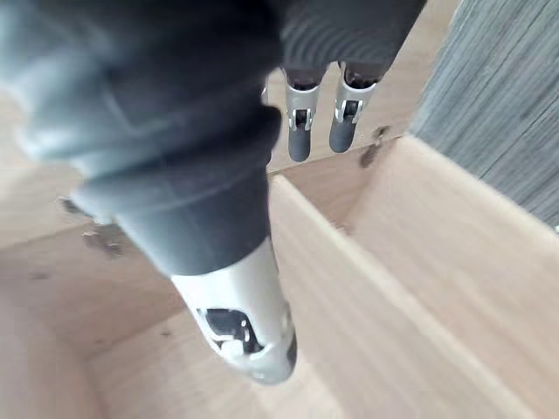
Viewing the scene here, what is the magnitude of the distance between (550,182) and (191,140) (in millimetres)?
708

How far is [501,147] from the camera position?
53.8 cm

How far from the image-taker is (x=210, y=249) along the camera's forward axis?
0.063 metres

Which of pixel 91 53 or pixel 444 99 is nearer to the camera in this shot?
pixel 91 53

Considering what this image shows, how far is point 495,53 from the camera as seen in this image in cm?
49.6

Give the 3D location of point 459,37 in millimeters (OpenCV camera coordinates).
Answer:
(383, -373, 529)

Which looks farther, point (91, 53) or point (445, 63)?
point (445, 63)

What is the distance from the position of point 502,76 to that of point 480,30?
0.098m

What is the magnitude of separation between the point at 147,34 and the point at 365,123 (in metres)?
0.548

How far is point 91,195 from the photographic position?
5.2cm

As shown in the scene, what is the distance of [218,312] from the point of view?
0.240 ft

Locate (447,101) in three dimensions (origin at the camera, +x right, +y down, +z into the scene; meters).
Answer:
(0.391, -0.264, 0.584)

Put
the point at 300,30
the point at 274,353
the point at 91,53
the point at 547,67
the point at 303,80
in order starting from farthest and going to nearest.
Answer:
the point at 547,67
the point at 303,80
the point at 274,353
the point at 300,30
the point at 91,53

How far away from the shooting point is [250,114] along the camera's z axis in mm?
54

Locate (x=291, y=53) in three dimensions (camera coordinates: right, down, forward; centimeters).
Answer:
(0.5, -4.4, 6.9)

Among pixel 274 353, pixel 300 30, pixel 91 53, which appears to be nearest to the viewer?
pixel 91 53

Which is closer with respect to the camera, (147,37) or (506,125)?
(147,37)

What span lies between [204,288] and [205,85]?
0.048 metres

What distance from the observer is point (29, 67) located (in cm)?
3.9

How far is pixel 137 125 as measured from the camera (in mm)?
44

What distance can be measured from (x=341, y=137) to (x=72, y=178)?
10.66 inches

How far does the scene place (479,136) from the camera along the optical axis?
56.2 cm
